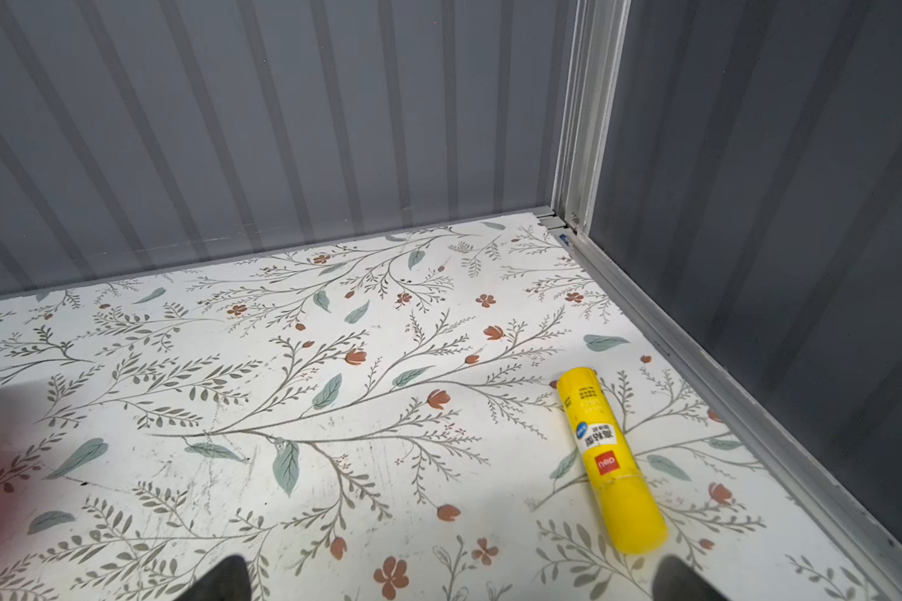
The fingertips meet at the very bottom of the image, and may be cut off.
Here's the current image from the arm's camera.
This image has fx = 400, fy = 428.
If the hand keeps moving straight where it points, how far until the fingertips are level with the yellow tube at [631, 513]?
71 millimeters.
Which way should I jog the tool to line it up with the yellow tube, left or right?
Right.
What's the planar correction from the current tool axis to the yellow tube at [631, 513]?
Right: 84 millimeters, down: 59 millimeters.
